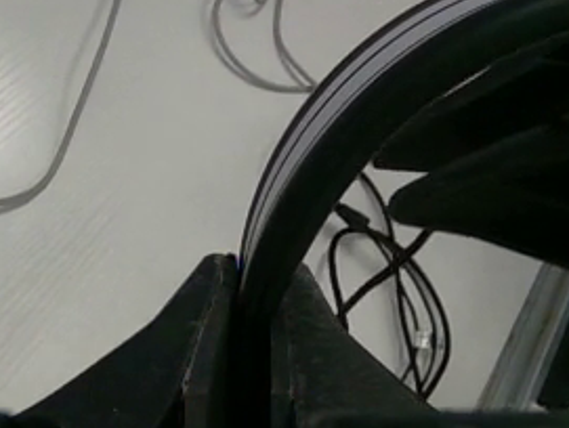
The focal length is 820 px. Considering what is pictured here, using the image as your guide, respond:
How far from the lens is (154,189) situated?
0.50 metres

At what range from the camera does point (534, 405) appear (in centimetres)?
58.2

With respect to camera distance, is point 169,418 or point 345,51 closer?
point 169,418

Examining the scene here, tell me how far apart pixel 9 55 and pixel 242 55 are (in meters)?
0.16

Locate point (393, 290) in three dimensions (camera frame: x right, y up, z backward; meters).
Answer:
(0.074, -0.052, -0.563)

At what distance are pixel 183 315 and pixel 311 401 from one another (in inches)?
1.36

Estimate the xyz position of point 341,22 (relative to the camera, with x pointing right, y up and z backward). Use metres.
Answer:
(0.043, 0.147, -0.623)

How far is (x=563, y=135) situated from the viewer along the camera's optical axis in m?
0.24

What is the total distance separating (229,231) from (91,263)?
0.09 meters

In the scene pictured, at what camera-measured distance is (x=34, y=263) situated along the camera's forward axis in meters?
0.45

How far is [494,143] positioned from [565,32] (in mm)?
151

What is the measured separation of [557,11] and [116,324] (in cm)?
38.7

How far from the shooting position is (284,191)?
117mm

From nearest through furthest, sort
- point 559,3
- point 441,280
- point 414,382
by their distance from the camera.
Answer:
point 559,3
point 414,382
point 441,280

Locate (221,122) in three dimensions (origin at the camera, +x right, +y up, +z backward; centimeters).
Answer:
(-4.1, 6.0, -54.0)

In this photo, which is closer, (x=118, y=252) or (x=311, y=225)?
(x=311, y=225)

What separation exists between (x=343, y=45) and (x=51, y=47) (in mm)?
222

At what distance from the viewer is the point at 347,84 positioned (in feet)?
0.43

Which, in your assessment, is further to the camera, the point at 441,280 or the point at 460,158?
the point at 441,280

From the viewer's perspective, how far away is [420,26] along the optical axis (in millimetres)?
132

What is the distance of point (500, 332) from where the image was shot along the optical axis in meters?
0.60

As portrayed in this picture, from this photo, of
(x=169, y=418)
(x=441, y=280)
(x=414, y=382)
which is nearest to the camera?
(x=169, y=418)

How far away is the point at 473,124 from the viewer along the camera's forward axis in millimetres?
265
